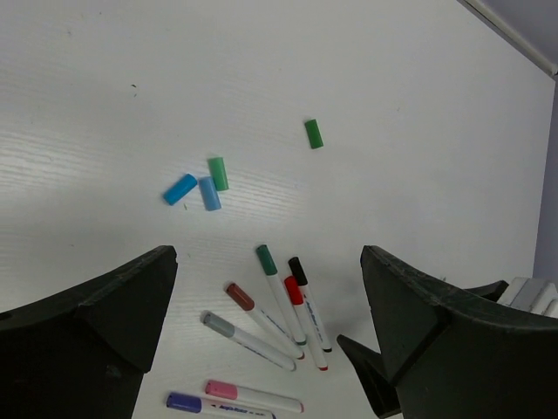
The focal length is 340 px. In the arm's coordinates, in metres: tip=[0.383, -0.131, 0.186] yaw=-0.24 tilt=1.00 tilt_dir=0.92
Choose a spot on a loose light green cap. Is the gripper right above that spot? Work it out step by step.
Loose light green cap: at (218, 173)
Going straight down, the gripper lands at: (169, 233)
Error right in the picture ~ 0.041 m
Error up in the picture ~ 0.053 m
Picture right, in the arm's axes = (cos(yaw), sin(yaw)) = (cos(-0.24), sin(-0.24)) = (0.971, -0.238)
Picture up, in the arm's axes = (-sin(yaw), cos(yaw)) = (0.238, 0.971)
Move = error right * picture right + error up * picture up = 0.041 * (0.971, -0.238) + 0.053 * (0.238, 0.971) = (0.052, 0.042) m
Target = tip + move = (0.383, -0.131) + (0.052, 0.042) = (0.435, -0.089) m
Length of the move = sqrt(0.052**2 + 0.042**2) = 0.067 m
Lined up (within 0.02 m)? 0.067 >= 0.02, so no
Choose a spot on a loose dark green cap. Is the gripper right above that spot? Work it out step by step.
Loose dark green cap: at (314, 133)
Going straight down, the gripper lands at: (169, 233)
Error right in the picture ~ 0.148 m
Error up in the picture ~ 0.100 m
Picture right, in the arm's axes = (cos(yaw), sin(yaw)) = (cos(-0.24), sin(-0.24)) = (0.971, -0.238)
Picture up, in the arm's axes = (-sin(yaw), cos(yaw)) = (0.238, 0.971)
Move = error right * picture right + error up * picture up = 0.148 * (0.971, -0.238) + 0.100 * (0.238, 0.971) = (0.168, 0.062) m
Target = tip + move = (0.383, -0.131) + (0.168, 0.062) = (0.551, -0.069) m
Length of the move = sqrt(0.168**2 + 0.062**2) = 0.179 m
Lined up (within 0.02 m)? 0.179 >= 0.02, so no
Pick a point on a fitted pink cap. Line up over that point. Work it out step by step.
Fitted pink cap: at (221, 389)
Going straight down, the gripper lands at: (169, 233)
Error right in the picture ~ 0.047 m
Error up in the picture ~ -0.151 m
Picture right, in the arm's axes = (cos(yaw), sin(yaw)) = (cos(-0.24), sin(-0.24)) = (0.971, -0.238)
Picture up, in the arm's axes = (-sin(yaw), cos(yaw)) = (0.238, 0.971)
Move = error right * picture right + error up * picture up = 0.047 * (0.971, -0.238) + (-0.151) * (0.238, 0.971) = (0.010, -0.158) m
Target = tip + move = (0.383, -0.131) + (0.010, -0.158) = (0.393, -0.289) m
Length of the move = sqrt(0.010**2 + (-0.158)**2) = 0.158 m
Lined up to begin with (within 0.02 m)? 0.158 >= 0.02, so no
